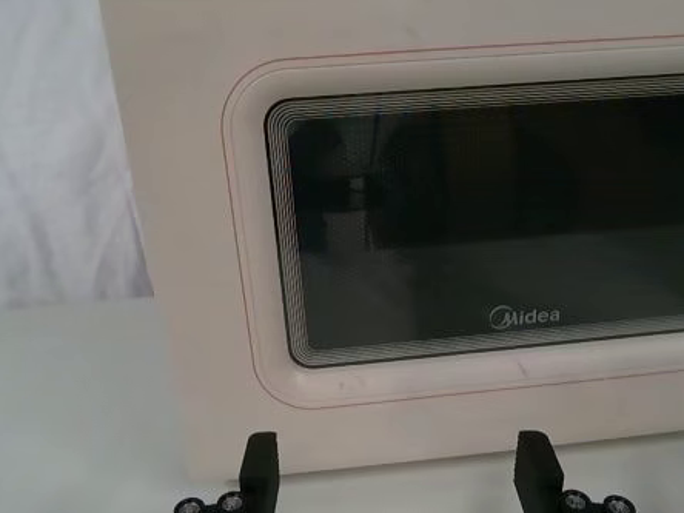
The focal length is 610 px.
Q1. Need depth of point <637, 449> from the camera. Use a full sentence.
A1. The depth of point <637, 449> is 0.321 metres.

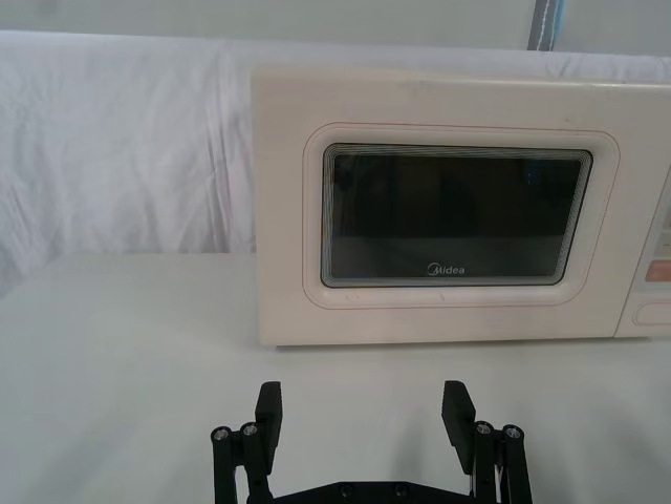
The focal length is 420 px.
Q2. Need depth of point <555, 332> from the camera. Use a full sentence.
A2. The depth of point <555, 332> is 0.407 metres.

